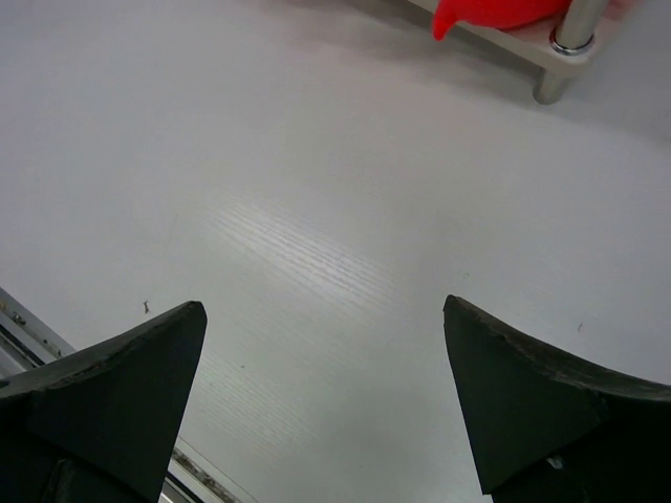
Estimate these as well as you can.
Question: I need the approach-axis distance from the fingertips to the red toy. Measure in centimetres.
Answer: 24.3

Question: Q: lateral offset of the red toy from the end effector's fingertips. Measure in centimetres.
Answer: right by 12.8

